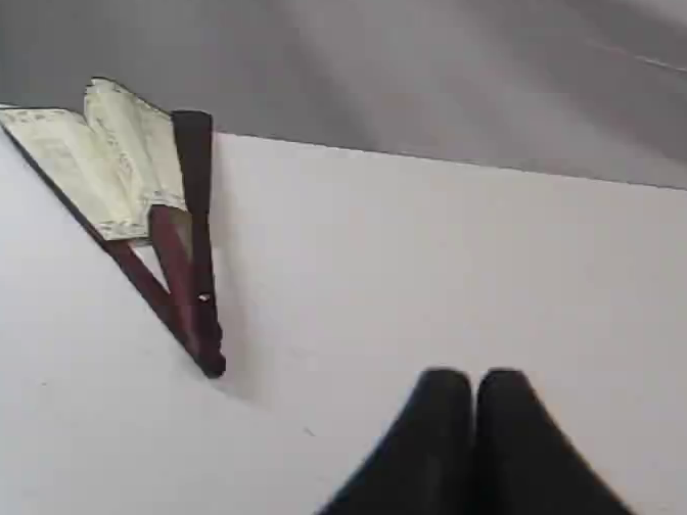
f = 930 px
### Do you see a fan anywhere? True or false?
True

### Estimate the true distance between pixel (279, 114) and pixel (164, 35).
0.20 m

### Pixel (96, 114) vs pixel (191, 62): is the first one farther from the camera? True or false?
False

